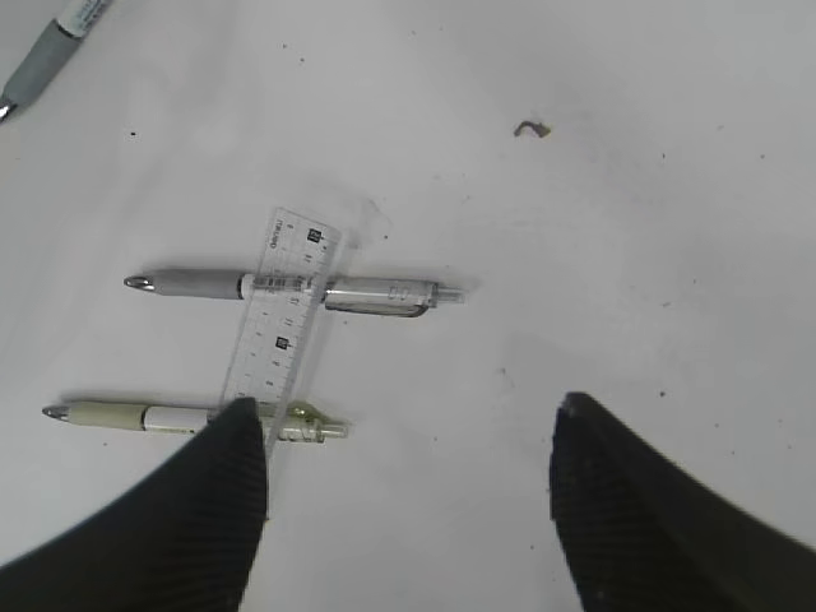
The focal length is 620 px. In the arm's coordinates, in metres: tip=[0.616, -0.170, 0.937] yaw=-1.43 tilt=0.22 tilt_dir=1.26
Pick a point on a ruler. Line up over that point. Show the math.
Ruler: at (301, 245)
Spot straight below the gripper: (467, 231)
Gap right in the picture ≈ -0.071 m
Gap up in the picture ≈ -0.009 m
Picture right, in the arm's axes = (cos(yaw), sin(yaw)) = (cos(-1.43), sin(-1.43)) = (0.140, -0.990)
Picture up, in the arm's axes = (-sin(yaw), cos(yaw)) = (0.990, 0.140)
Move = gap right × picture right + gap up × picture up = -0.071 × (0.140, -0.990) + (-0.009) × (0.990, 0.140) = (-0.019, 0.069) m
Target = tip + move = (0.616, -0.170) + (-0.019, 0.069) = (0.597, -0.101) m
Length of the move = √((-0.019)² + 0.069²) = 0.072 m
Lined up before the move (within 0.02 m)? 0.072 ≥ 0.02, so no
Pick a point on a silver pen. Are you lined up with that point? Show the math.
Silver pen: at (366, 296)
Spot straight below the gripper: (467, 231)
Gap right in the picture ≈ -0.040 m
Gap up in the picture ≈ -0.028 m
Picture right, in the arm's axes = (cos(yaw), sin(yaw)) = (cos(-1.43), sin(-1.43)) = (0.140, -0.990)
Picture up, in the arm's axes = (-sin(yaw), cos(yaw)) = (0.990, 0.140)
Move = gap right × picture right + gap up × picture up = -0.040 × (0.140, -0.990) + (-0.028) × (0.990, 0.140) = (-0.033, 0.036) m
Target = tip + move = (0.616, -0.170) + (-0.033, 0.036) = (0.583, -0.134) m
Length of the move = √((-0.033)² + 0.036²) = 0.049 m
Lined up (within 0.02 m)? 0.049 ≥ 0.02, so no
